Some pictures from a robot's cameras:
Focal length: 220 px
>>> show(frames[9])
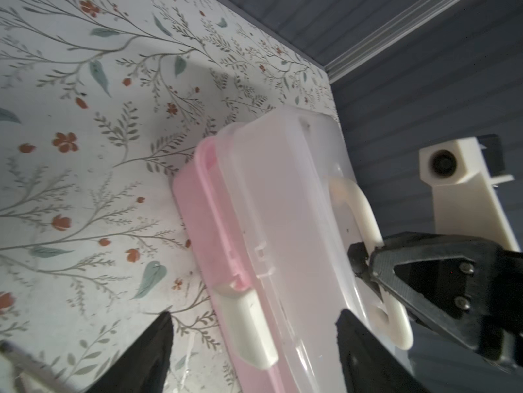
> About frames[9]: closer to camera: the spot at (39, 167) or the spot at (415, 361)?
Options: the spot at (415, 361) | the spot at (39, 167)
the spot at (39, 167)
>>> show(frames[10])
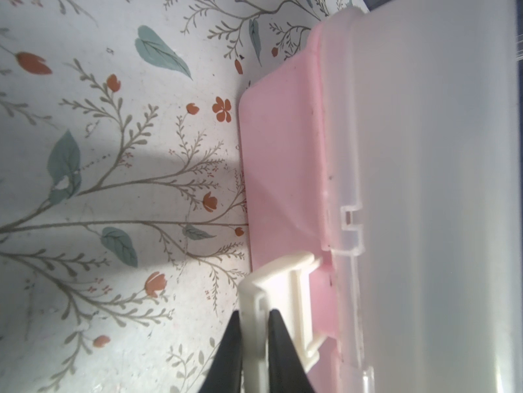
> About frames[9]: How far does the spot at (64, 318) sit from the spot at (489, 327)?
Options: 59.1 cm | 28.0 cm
28.0 cm
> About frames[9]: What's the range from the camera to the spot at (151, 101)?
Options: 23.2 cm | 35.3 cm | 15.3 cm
23.2 cm
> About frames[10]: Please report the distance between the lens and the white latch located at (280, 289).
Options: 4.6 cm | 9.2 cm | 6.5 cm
9.2 cm
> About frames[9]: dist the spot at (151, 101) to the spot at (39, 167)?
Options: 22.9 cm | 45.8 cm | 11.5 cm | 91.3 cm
11.5 cm
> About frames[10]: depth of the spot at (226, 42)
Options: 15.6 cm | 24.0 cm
15.6 cm
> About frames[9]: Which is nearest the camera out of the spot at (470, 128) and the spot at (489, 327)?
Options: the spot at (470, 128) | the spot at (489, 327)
the spot at (489, 327)
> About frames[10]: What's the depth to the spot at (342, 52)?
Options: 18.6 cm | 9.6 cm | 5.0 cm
9.6 cm
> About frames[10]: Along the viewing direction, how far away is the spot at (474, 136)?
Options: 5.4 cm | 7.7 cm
7.7 cm
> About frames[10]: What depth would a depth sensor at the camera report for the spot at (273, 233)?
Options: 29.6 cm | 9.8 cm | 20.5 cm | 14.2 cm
14.2 cm
